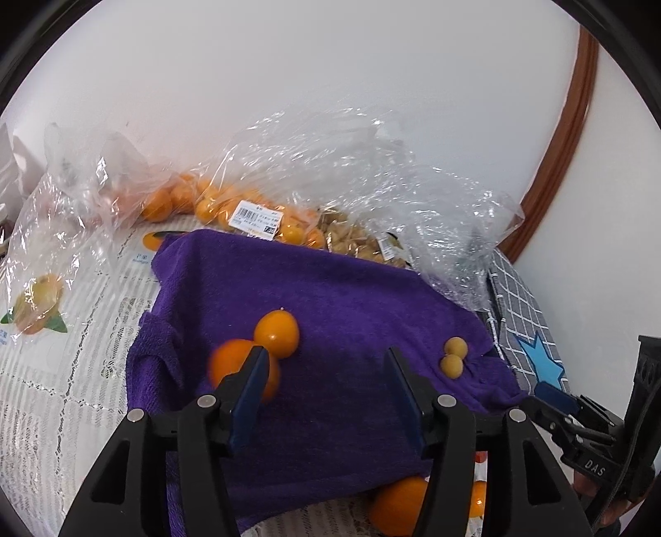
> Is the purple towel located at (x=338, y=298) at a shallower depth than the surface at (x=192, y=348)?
No.
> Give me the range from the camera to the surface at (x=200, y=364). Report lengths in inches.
That's 5.9 in.
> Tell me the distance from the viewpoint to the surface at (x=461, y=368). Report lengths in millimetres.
Roughly 222 mm.
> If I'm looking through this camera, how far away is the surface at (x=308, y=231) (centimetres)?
Around 29.9 cm.
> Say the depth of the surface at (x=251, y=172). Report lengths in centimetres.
I'd say 28.9 cm.
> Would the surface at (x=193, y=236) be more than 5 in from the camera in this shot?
Yes.
